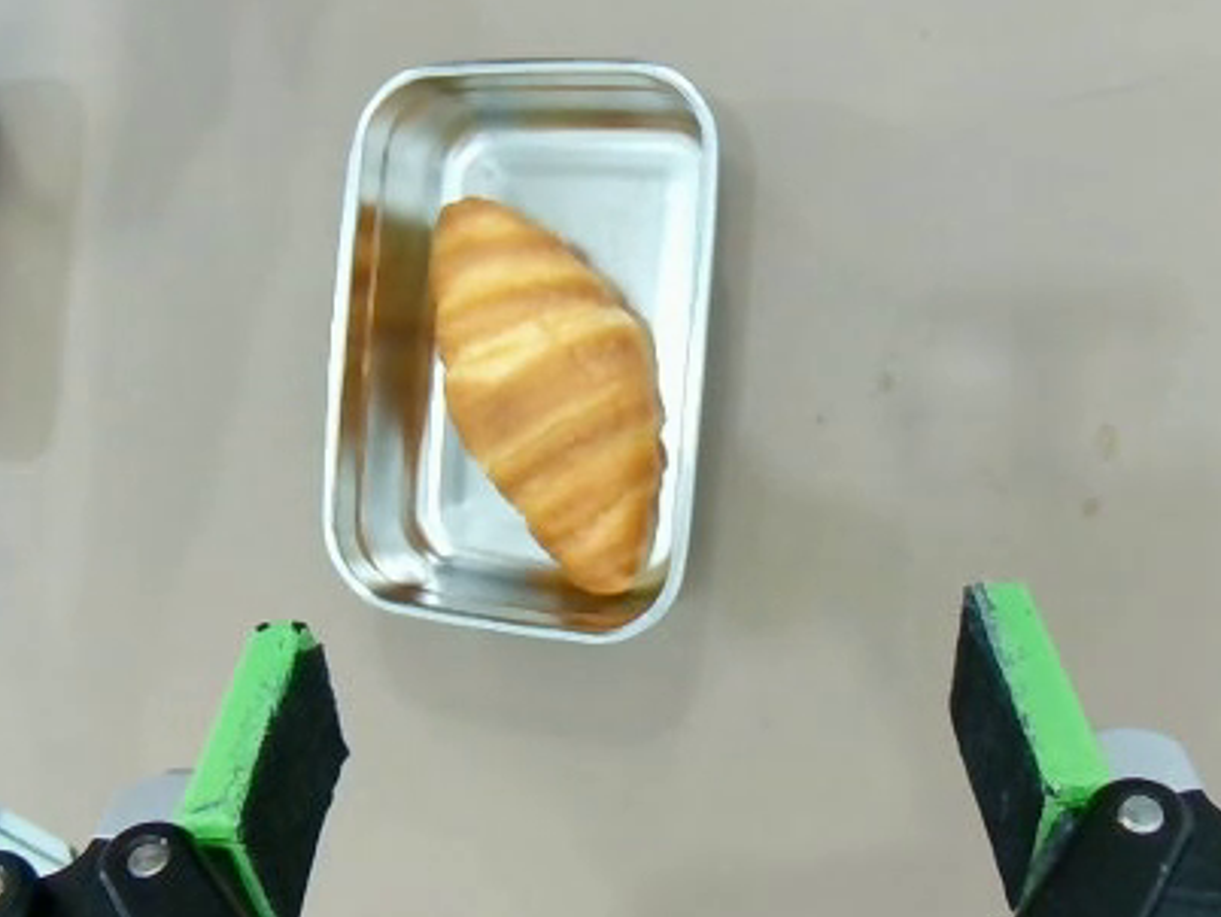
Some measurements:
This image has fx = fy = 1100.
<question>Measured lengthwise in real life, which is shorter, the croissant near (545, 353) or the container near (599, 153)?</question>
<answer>the croissant</answer>
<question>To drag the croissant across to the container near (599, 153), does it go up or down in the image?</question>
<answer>up</answer>
